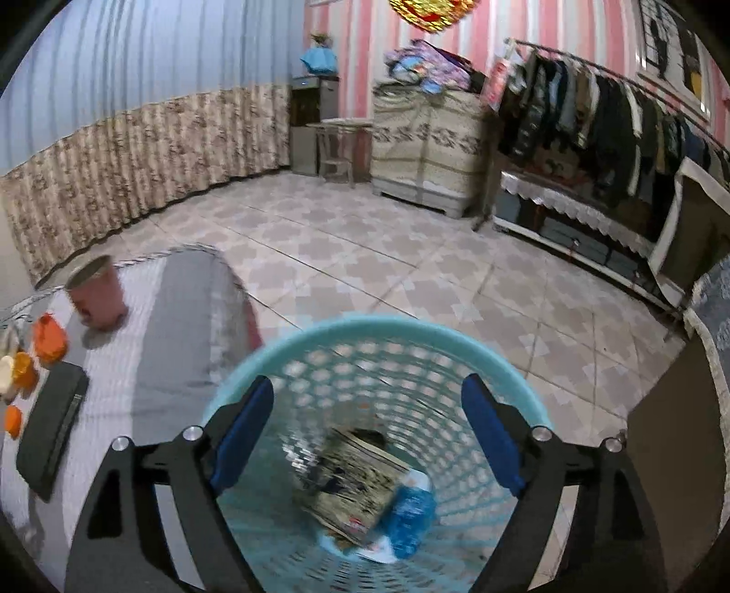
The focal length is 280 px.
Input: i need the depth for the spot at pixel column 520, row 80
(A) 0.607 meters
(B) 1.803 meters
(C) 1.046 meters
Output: C
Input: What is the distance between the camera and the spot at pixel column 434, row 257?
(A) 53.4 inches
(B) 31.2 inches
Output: A
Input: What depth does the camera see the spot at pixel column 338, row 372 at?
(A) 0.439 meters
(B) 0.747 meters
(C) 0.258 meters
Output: C
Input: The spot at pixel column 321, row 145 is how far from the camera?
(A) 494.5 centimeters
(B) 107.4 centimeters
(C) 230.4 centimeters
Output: C
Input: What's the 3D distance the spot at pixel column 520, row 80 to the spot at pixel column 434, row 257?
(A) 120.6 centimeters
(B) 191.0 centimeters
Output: A
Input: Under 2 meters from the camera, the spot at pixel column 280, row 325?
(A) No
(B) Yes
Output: B
